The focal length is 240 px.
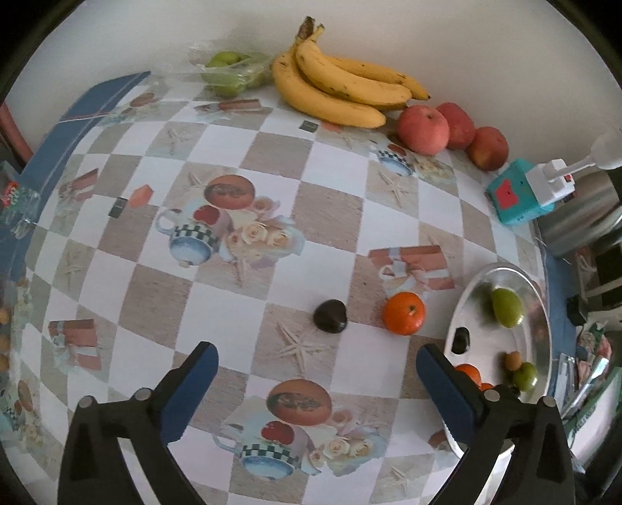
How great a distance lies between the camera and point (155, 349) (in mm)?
162

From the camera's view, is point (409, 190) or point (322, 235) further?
point (409, 190)

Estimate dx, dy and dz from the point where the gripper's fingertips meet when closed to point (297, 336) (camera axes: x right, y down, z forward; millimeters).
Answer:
(-14, 16, 57)

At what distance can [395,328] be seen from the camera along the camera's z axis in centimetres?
18.2

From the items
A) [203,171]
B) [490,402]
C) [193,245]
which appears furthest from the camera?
[203,171]

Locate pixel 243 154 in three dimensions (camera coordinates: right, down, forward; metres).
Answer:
(-0.076, -0.127, 0.225)

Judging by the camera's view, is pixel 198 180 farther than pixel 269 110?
No

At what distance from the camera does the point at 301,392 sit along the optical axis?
174 millimetres

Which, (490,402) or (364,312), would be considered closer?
(490,402)

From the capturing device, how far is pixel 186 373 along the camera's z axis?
0.246 ft

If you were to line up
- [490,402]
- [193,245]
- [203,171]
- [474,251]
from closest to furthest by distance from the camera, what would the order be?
[490,402]
[193,245]
[203,171]
[474,251]

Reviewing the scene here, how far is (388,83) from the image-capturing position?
0.22 m

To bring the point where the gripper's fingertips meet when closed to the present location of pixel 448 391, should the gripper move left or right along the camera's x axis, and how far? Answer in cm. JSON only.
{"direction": "right", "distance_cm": 5.1}

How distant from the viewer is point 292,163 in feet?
0.75

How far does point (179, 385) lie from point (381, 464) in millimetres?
199

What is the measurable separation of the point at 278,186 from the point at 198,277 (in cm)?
11.4

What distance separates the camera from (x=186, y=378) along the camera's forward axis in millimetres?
73

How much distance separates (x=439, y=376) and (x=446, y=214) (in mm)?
228

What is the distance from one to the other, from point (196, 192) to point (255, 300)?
125 millimetres

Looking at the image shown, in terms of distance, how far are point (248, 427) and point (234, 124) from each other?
1.035 feet

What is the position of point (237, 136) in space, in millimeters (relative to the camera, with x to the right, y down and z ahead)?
(-89, -156, 231)

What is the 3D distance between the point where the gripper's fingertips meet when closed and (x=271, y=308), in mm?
69

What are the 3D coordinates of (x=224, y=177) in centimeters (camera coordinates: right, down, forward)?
(-9.1, -9.7, 21.5)

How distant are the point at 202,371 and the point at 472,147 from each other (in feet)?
1.43

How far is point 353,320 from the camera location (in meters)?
0.20

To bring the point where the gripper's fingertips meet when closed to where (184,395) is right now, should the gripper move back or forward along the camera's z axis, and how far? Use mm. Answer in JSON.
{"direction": "back", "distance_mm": 61}

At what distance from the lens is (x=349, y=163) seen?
0.793 ft
